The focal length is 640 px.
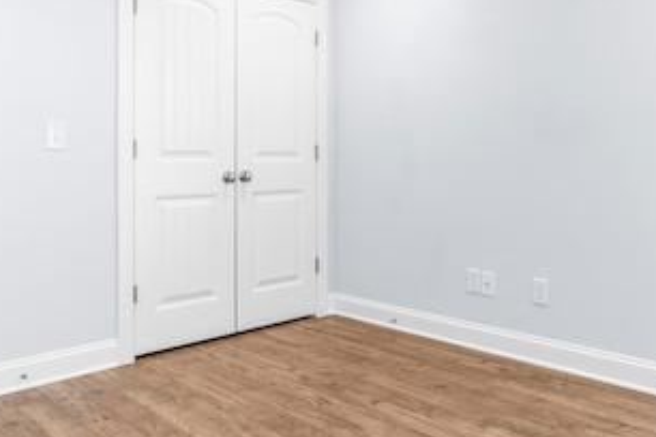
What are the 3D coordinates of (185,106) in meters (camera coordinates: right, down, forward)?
(-0.82, -0.66, 3.77)

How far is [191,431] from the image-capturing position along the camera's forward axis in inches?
106

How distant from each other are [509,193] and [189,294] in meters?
1.94

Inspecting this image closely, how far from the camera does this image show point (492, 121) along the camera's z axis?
3.56 meters

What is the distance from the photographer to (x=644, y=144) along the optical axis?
9.53ft

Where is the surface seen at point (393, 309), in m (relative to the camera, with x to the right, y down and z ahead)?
(0.44, 0.59, 4.22)

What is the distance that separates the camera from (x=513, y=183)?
3.48 metres

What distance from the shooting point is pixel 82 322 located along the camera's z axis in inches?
136

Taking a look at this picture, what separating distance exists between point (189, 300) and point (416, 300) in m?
1.38

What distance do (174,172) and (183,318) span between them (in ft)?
2.78

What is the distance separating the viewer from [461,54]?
3688 millimetres

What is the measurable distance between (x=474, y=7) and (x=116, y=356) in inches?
109

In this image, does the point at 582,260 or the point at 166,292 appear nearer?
the point at 582,260

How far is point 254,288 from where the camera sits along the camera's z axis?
4.20 m

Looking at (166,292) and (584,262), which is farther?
(166,292)

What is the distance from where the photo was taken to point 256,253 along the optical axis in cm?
419

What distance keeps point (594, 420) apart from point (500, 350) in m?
0.94

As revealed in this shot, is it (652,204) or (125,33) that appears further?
(125,33)

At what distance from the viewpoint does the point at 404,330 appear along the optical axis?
4.13 metres

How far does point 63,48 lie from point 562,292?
2.84m

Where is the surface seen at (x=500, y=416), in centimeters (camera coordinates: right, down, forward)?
(75, 84, 276)
